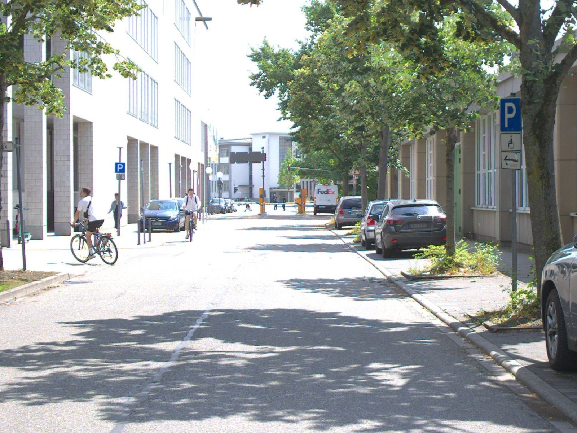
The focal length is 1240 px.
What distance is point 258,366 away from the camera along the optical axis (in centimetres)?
1138

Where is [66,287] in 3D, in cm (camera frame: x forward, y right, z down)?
(2212, -395, 126)

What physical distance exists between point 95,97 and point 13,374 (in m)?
41.5

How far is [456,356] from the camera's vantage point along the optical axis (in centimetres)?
1214

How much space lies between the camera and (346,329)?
1457 centimetres

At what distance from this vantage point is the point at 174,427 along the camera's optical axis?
27.4ft

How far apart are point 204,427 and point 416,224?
2260 cm

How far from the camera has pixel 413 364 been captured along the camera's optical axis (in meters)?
11.6

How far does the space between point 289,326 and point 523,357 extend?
3.82 meters

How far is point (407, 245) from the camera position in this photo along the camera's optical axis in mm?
31090

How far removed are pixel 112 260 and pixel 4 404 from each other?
2177 centimetres

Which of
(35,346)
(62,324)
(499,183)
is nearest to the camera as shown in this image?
(35,346)

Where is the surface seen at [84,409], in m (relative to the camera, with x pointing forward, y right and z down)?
(9.10, -1.50, 1.40)

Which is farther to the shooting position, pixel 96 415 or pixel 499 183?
pixel 499 183

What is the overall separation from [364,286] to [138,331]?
801 cm

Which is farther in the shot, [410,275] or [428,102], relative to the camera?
[410,275]

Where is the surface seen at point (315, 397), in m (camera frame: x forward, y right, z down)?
(9.57, 0.21, 1.39)

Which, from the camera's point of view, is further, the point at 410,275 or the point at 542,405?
the point at 410,275

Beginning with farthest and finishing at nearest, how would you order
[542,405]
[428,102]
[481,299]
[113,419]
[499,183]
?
[499,183] > [428,102] > [481,299] > [542,405] > [113,419]

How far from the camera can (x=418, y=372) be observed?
11.1 m

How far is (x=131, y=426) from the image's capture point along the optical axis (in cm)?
851

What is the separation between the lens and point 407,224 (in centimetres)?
3077

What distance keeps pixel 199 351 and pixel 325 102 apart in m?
52.1
